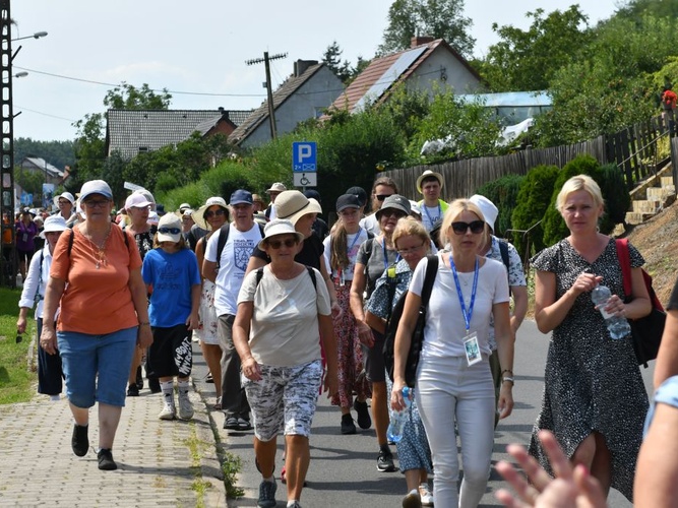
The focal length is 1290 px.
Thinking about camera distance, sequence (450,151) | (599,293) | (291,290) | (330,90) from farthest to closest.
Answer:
(330,90)
(450,151)
(291,290)
(599,293)

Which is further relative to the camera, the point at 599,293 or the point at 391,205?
the point at 391,205

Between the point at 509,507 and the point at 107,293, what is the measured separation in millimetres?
6392

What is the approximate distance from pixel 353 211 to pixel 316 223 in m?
2.22

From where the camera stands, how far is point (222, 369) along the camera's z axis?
10064 mm

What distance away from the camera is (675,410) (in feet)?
8.79

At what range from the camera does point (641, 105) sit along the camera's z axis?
115 feet

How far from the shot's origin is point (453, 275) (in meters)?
6.22

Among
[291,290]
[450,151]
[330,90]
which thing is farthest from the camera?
[330,90]

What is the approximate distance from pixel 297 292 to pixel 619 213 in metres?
16.4

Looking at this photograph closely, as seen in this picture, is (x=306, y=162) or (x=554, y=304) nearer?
(x=554, y=304)

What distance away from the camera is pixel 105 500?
23.6ft

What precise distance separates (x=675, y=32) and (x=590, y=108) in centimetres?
3505

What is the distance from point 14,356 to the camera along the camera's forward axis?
655 inches

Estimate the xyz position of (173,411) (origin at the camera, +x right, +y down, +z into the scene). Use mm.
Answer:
(-1356, 1294, 10522)

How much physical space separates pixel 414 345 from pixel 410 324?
11 cm

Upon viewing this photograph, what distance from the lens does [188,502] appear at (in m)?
7.20

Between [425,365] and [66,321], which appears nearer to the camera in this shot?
[425,365]

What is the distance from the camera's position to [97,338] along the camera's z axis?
8193mm

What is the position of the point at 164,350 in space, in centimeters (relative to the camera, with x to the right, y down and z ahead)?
(-146, 80, 1071)

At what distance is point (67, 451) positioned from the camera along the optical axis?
8894 millimetres

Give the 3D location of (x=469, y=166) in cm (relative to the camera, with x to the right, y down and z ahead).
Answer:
(312, -211, 3090)

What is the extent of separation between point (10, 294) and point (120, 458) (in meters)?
20.7
